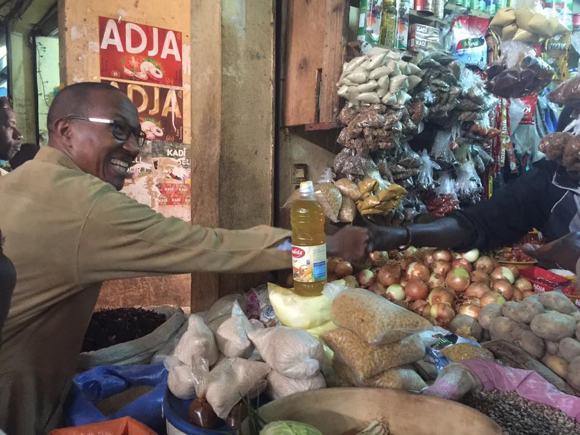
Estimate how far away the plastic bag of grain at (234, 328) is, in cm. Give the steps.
Opposite edges: (235, 300), (234, 357)
Real span ≈ 21.9 cm
Span in the image = √((235 - 234)² + (357 - 300)²) = 57 px
Focal length ≈ 420 px
Depth = focal length · real span / span in the image = 420 · 21.9 / 57 = 161.4 cm
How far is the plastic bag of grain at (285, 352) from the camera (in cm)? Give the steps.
Opposite edges: (247, 335), (323, 348)
Real span ≈ 26.1 cm
Span in the image = √((323 - 247)² + (348 - 335)²) = 77 px
Depth = focal length · real span / span in the image = 420 · 26.1 / 77 = 142.4 cm
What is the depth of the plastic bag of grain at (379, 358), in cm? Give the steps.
Opposite edges: (322, 339), (425, 348)
Real span ≈ 38.1 cm
Span in the image = √((425 - 322)² + (348 - 339)²) = 103 px
Depth = focal length · real span / span in the image = 420 · 38.1 / 103 = 155.4 cm
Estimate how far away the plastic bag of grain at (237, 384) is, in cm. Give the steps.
Opposite edges: (211, 407), (265, 363)
Real span ≈ 22.9 cm
Span in the image = √((265 - 211)² + (407 - 363)²) = 70 px
Depth = focal length · real span / span in the image = 420 · 22.9 / 70 = 137.4 cm
